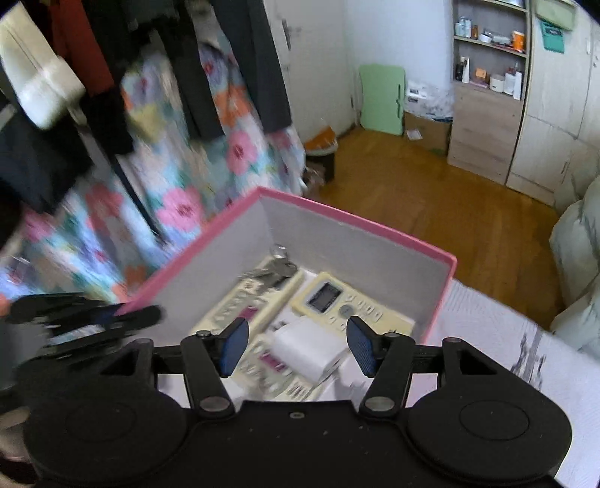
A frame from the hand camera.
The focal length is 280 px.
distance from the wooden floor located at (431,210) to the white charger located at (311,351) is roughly 146 cm
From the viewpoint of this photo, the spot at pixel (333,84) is 179 cm away.
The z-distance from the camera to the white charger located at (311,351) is 23 cm.
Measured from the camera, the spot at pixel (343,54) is 171 cm away.
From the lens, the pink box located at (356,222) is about 24 cm away.
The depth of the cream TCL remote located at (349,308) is 28 cm.
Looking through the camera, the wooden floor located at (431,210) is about 143 cm away.
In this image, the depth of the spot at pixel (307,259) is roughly 33 cm.
